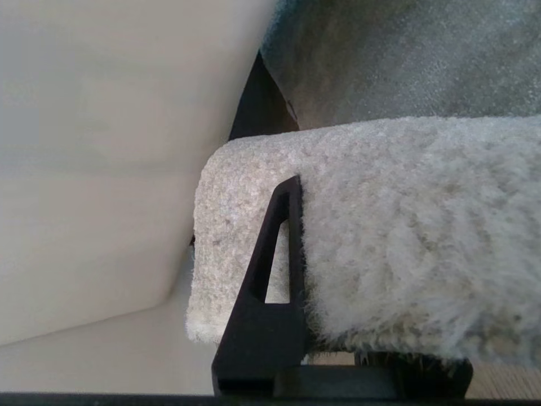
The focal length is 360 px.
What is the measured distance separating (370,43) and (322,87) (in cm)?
8.8

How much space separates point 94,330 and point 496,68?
2.237 feet

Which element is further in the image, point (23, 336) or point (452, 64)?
point (23, 336)

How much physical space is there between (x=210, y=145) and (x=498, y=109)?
0.214 meters

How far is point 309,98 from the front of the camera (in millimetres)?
456

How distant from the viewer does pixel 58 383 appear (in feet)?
1.918

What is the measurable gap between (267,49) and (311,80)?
12.0 cm

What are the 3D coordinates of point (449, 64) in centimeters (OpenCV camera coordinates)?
(14.3, -11.0, 27.9)

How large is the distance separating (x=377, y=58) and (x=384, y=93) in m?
0.036

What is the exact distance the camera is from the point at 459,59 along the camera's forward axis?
0.891 ft

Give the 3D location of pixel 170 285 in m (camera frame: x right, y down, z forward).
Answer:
(-0.166, 0.137, 0.614)

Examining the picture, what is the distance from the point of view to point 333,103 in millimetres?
414

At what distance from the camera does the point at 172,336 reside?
686mm

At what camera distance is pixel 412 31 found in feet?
1.001

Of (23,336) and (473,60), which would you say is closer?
(473,60)

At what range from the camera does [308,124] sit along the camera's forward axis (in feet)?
1.529

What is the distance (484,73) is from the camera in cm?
25.5

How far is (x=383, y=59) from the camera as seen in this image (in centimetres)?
33.9

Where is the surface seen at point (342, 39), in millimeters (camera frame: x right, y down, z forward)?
(78, -176, 384)
